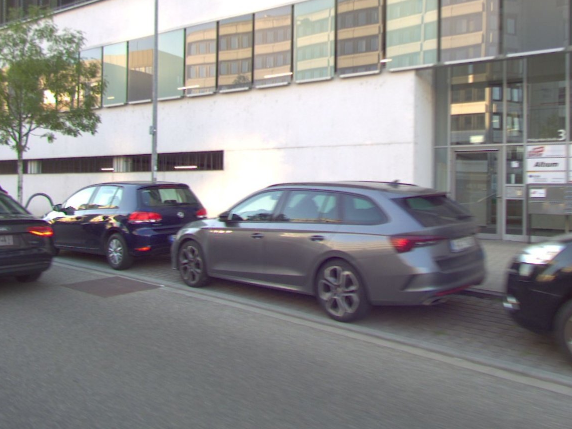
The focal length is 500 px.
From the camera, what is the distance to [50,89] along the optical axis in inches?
503

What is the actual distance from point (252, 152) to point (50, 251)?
28.0 ft

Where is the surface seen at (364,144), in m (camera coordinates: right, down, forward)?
(1.99, -1.72, 12.43)

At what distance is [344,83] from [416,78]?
76.9 inches

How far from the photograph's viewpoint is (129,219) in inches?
332

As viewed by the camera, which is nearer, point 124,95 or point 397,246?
point 397,246

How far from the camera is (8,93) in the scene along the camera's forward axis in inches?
468

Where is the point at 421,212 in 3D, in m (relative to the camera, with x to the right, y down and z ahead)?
(1.37, -0.01, 4.98)

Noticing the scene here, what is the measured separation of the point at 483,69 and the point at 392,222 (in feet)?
43.3

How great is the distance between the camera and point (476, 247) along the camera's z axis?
5.27 metres

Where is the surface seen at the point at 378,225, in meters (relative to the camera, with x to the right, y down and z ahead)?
(0.91, 0.10, 4.82)

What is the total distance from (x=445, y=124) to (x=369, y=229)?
31.1ft

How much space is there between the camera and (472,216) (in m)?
5.37

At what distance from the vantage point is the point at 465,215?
17.3 ft

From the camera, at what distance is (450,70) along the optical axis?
12.4 metres

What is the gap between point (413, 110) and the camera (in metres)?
11.7

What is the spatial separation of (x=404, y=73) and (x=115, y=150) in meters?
10.9

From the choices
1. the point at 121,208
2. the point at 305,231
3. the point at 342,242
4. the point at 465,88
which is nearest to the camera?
the point at 342,242

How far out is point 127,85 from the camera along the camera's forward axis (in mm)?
17889

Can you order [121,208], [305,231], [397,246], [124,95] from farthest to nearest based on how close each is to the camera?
[124,95] > [121,208] > [305,231] > [397,246]

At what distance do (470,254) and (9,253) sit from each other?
5292mm

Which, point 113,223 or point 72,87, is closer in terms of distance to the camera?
point 113,223

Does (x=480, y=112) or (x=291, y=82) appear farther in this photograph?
(x=480, y=112)
